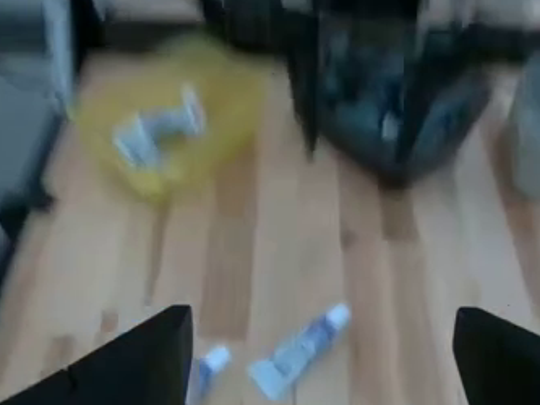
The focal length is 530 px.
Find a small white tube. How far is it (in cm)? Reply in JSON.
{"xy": [276, 371], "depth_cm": 44.9}
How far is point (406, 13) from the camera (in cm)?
30.9
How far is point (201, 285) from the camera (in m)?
0.50
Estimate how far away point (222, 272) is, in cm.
51.1
